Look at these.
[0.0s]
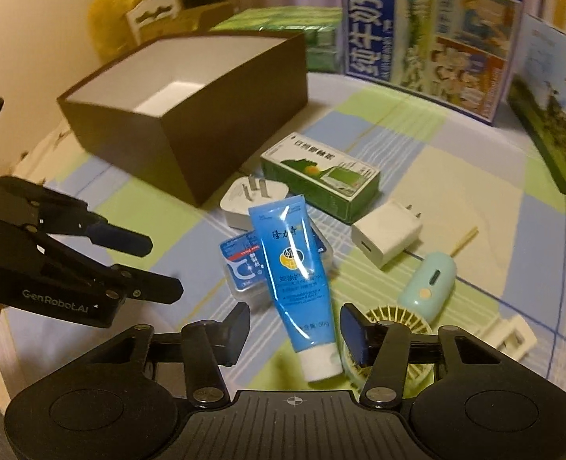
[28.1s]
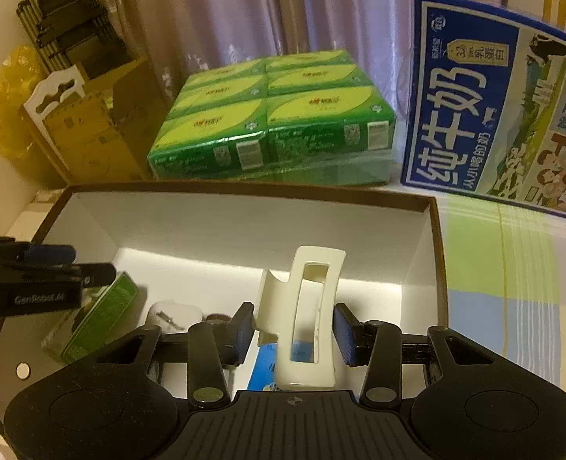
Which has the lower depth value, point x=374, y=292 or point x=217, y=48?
point x=374, y=292
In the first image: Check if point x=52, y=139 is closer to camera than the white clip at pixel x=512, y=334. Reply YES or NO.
NO
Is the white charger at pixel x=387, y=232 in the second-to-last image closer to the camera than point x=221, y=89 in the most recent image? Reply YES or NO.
YES
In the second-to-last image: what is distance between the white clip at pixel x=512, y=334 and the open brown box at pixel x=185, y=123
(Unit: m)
0.327 m
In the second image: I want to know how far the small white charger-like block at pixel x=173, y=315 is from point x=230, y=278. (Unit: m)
0.073 m
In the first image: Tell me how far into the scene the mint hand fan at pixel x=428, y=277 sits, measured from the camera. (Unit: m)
0.200 m
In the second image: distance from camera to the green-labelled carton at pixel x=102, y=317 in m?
0.241 m
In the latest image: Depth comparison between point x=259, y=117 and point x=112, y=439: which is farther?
point x=259, y=117
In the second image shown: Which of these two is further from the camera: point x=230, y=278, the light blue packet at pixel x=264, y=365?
point x=230, y=278
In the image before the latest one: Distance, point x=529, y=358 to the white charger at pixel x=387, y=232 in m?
0.176 m
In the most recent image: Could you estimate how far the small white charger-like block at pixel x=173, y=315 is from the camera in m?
0.238 m
